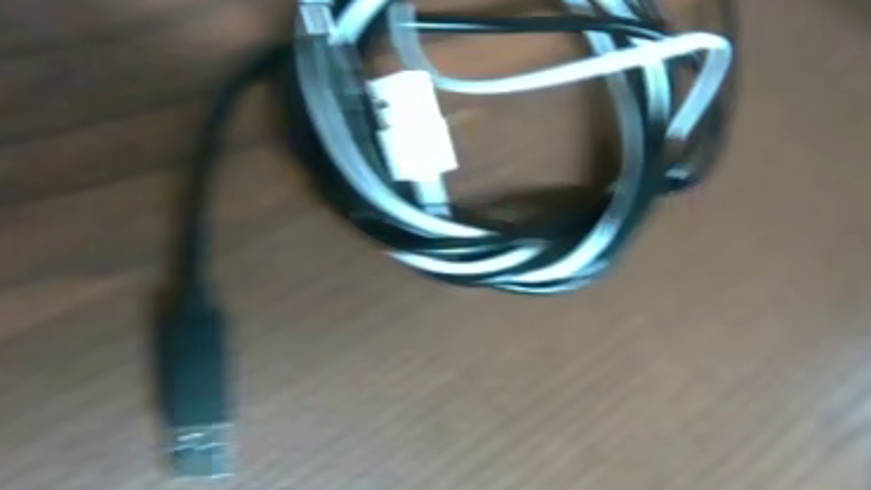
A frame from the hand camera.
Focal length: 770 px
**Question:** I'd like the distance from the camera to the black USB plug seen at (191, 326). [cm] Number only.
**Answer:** 18.0

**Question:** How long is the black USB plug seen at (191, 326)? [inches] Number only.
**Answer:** 1.7

